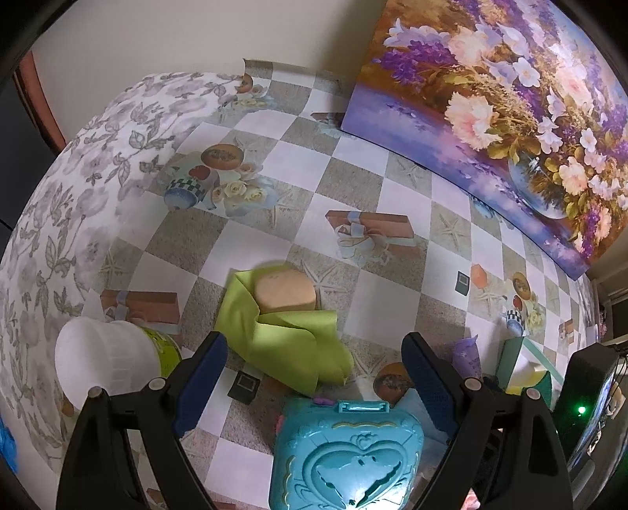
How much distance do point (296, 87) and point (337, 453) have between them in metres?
0.403

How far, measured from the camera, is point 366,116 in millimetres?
253

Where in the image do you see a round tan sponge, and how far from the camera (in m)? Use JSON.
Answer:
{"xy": [285, 292], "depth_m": 0.183}

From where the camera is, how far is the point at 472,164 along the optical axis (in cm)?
24.9

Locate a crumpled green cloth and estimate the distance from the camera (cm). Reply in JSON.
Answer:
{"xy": [275, 334], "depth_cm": 15.1}

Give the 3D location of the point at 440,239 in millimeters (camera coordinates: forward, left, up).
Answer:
(245, -144, 34)

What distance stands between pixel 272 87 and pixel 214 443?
1.438 feet

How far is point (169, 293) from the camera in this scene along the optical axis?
7.23 inches

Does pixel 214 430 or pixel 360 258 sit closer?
pixel 214 430

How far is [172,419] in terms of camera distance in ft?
0.190

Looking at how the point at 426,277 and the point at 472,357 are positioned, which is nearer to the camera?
the point at 472,357

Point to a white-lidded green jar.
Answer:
(106,361)

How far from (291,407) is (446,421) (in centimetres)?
10.3

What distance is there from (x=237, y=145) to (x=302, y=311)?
20.8 cm

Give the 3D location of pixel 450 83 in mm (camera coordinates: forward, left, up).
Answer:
(182, -159, 216)

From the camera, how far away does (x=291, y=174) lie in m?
0.243

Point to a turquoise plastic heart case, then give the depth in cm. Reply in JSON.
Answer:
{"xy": [349, 455], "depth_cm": 8.9}

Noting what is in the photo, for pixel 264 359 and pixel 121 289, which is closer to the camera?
pixel 264 359

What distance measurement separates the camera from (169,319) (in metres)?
0.177

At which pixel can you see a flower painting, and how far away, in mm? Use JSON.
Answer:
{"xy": [491, 118], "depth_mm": 191}

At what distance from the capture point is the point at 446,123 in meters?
0.224

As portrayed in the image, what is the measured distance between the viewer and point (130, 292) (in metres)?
0.176
